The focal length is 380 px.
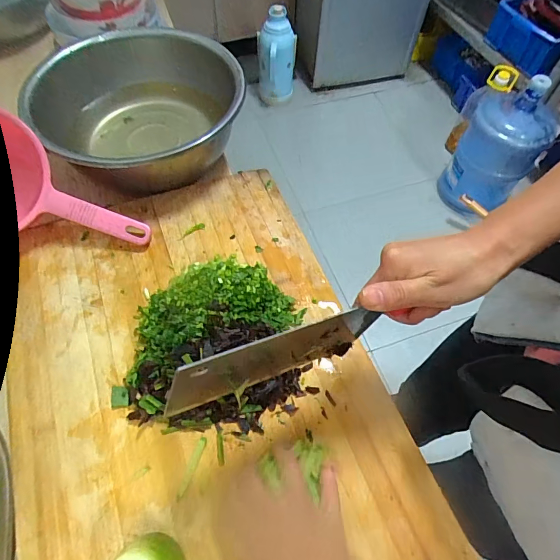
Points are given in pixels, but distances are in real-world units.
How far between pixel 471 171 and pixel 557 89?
14.98 inches

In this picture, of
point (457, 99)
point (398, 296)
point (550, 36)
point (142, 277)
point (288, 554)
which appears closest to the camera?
point (398, 296)

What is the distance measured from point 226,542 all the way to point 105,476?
0.414 feet

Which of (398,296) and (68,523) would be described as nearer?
(398,296)

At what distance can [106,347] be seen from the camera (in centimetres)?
41.5

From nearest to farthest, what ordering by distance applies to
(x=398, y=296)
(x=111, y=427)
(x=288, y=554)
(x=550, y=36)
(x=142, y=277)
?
(x=398, y=296) < (x=288, y=554) < (x=111, y=427) < (x=142, y=277) < (x=550, y=36)

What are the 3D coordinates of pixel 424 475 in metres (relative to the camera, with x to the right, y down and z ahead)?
(0.137, 0.186, 0.365)

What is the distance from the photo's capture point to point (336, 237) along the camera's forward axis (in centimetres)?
146.5

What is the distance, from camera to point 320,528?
328mm

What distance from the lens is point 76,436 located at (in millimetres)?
369

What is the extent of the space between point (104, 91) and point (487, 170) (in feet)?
4.09

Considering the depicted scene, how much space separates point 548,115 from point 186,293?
1.31m

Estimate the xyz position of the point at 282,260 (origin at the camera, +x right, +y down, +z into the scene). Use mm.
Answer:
(3, -25, 476)

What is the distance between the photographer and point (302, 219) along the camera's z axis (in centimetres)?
147.8

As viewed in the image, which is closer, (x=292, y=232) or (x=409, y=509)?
(x=409, y=509)

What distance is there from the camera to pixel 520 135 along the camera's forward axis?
4.017 ft

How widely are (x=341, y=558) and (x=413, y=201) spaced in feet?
4.41

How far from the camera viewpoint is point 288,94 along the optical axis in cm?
165.4

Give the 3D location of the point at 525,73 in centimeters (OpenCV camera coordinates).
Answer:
(90.9, -76.5, 141.9)

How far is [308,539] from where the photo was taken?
32.5 cm

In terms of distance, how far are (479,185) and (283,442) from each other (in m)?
1.35

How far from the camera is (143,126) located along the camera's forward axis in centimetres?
58.3

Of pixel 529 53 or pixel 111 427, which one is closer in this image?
pixel 111 427
